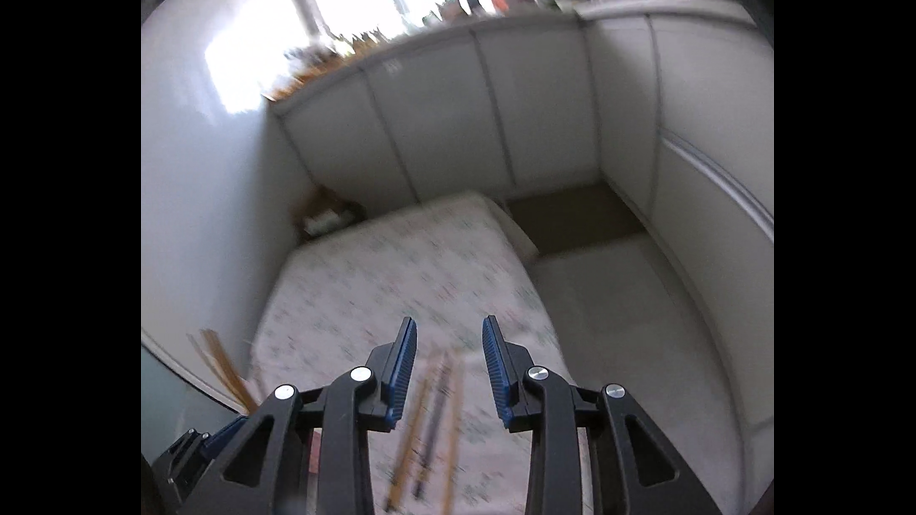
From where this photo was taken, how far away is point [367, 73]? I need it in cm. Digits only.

69.0

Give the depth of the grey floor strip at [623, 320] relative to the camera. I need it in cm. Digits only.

58.5

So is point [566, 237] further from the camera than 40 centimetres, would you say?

yep

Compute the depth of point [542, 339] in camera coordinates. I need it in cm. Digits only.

31.7

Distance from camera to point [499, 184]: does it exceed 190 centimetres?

nope

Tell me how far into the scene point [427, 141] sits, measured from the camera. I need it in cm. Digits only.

88.7

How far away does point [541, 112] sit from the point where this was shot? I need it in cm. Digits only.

81.0

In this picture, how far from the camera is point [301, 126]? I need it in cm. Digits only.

79.3

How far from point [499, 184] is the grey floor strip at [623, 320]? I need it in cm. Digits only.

69.7

